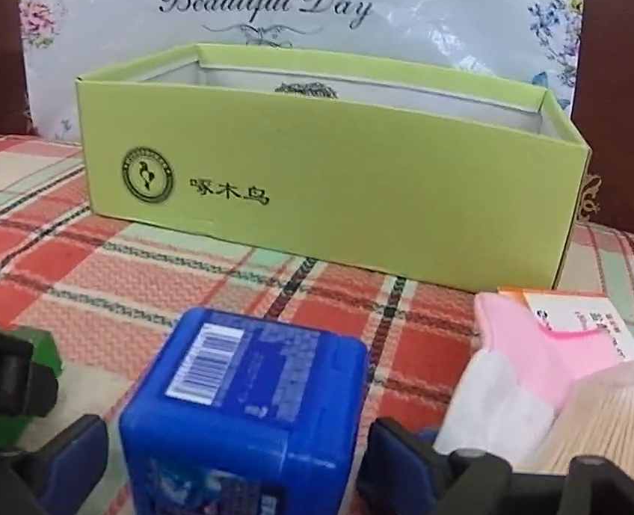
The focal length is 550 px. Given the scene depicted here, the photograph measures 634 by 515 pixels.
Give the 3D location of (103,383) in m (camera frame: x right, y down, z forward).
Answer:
(-0.083, 0.050, 0.204)

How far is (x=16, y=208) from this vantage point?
33.4 centimetres

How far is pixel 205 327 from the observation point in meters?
0.154

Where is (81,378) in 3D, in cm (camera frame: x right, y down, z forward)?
(-9.4, 4.8, 20.5)

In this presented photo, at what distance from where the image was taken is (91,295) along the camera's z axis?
0.258 metres

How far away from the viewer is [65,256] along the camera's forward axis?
0.940ft

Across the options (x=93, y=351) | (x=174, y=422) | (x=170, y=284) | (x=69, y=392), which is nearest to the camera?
(x=174, y=422)

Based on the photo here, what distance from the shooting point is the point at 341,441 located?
0.124 meters

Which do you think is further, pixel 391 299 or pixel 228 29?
pixel 228 29

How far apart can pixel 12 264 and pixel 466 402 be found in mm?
244

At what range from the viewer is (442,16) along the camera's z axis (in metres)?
0.370

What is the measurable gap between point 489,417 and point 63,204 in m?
0.298

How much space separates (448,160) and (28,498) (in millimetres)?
227

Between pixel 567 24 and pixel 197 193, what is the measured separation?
0.941 feet

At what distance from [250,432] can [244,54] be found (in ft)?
1.167

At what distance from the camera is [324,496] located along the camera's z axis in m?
0.121

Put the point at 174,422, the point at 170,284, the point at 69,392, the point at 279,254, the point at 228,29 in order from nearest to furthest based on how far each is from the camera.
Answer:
the point at 174,422
the point at 69,392
the point at 170,284
the point at 279,254
the point at 228,29

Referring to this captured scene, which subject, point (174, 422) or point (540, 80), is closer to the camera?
point (174, 422)

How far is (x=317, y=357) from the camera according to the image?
0.148 metres

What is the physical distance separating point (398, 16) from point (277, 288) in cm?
23.2

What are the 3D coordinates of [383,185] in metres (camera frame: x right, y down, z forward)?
(0.033, -0.035, 0.270)

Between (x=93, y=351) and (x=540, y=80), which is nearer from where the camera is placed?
(x=93, y=351)

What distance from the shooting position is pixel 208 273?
282 millimetres
